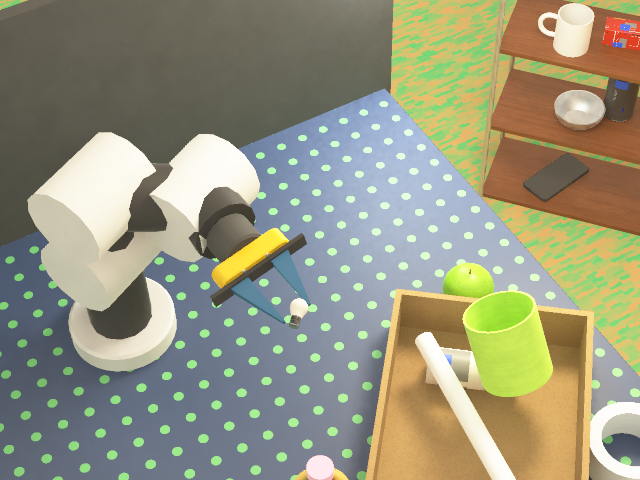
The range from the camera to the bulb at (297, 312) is 141 cm.
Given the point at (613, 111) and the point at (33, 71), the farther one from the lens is the point at (613, 111).
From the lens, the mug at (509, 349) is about 149 cm away.
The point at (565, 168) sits 285 cm from the camera.
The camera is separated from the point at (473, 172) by 287 cm.
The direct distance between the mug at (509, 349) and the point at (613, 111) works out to 127 cm.
